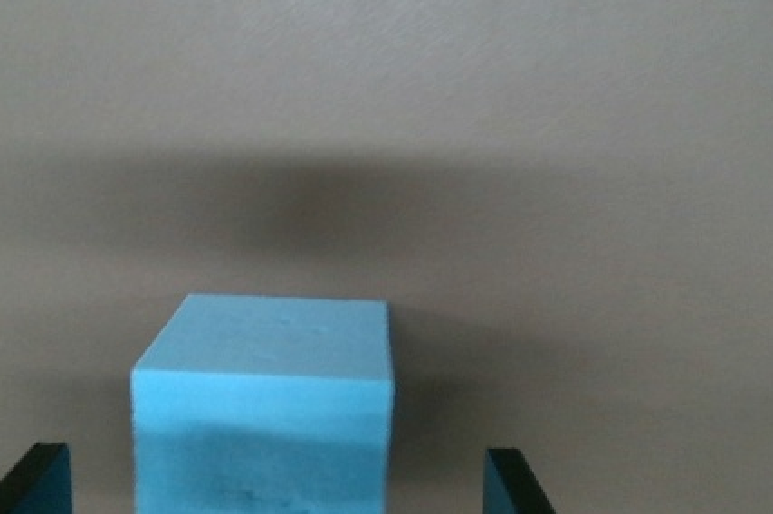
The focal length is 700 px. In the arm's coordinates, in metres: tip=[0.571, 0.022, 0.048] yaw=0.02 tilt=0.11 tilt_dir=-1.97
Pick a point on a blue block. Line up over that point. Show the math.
Blue block: at (267, 469)
Going straight down, the gripper lands at: (280, 461)
Gap right in the image ≈ -0.002 m
Gap up in the image ≈ 0.002 m
Image right, in the arm's axes = (cos(yaw), sin(yaw)) = (cos(0.02), sin(0.02)) = (1.000, 0.020)
Image up, in the arm's axes = (-sin(yaw), cos(yaw)) = (-0.020, 1.000)
Move = gap right · image right + gap up · image up = -0.002 · (1.000, 0.020) + 0.002 · (-0.020, 1.000) = (-0.002, 0.002) m
New position = tip + move = (0.571, 0.022) + (-0.002, 0.002) = (0.569, 0.024) m
Distance to move = √((-0.002)² + 0.002²) = 0.003 m
Already lined up (within 0.02 m)? 0.003 < 0.02, so yes
